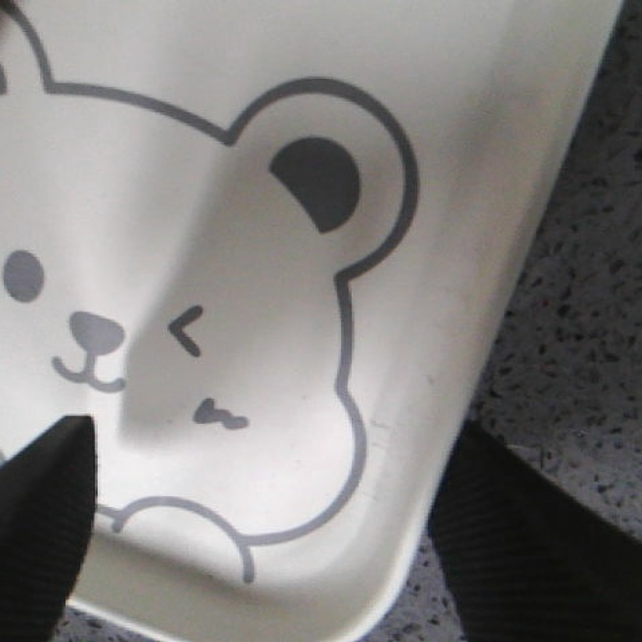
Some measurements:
the tray @ column 516, row 175 alignment move from the tool axis - Right 4.2 cm / up 5.0 cm.
TCP approach offset of the tray @ column 516, row 175 - 1.2 cm.
